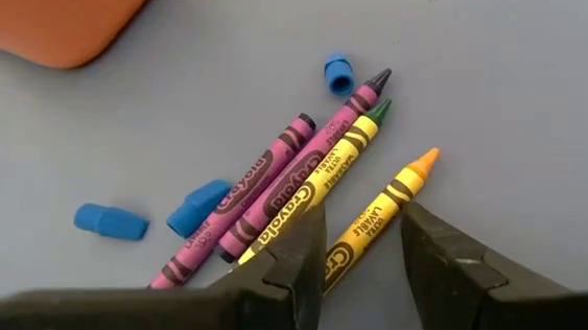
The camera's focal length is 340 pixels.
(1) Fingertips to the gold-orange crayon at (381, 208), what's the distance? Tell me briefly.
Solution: Straight-line range from the fingertips to the gold-orange crayon at (381, 208): 0.6 centimeters.
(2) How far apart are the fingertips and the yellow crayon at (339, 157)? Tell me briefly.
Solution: Measured from the fingertips, the yellow crayon at (339, 157) is 2.5 centimeters away.
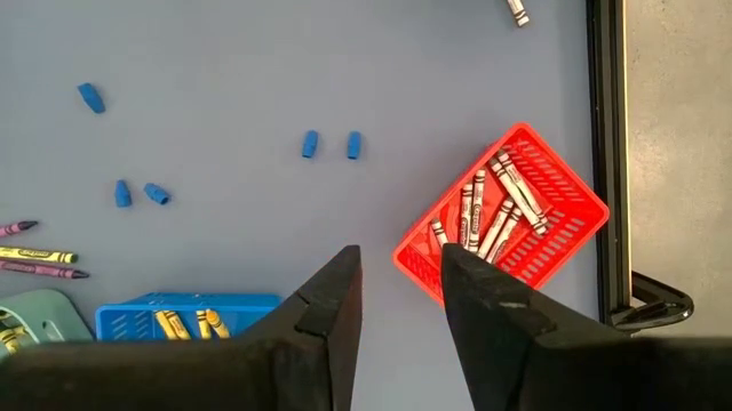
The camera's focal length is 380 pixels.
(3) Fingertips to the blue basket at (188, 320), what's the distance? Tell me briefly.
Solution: Straight-line range from the fingertips to the blue basket at (188, 320): 32.0 centimeters.
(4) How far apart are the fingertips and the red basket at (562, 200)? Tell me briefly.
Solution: Measured from the fingertips, the red basket at (562, 200) is 28.1 centimeters away.
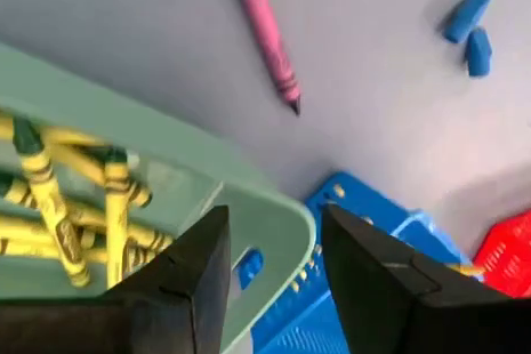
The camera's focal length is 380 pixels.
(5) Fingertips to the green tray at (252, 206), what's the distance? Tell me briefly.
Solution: Straight-line range from the fingertips to the green tray at (252, 206): 4.9 centimeters.
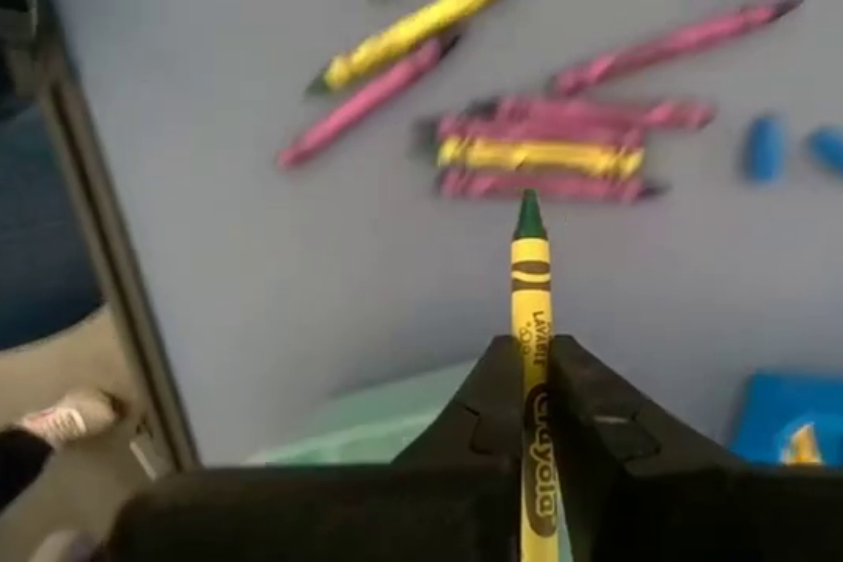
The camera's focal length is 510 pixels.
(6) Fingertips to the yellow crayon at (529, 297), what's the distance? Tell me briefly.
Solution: Straight-line range from the fingertips to the yellow crayon at (529, 297): 1.9 centimeters.
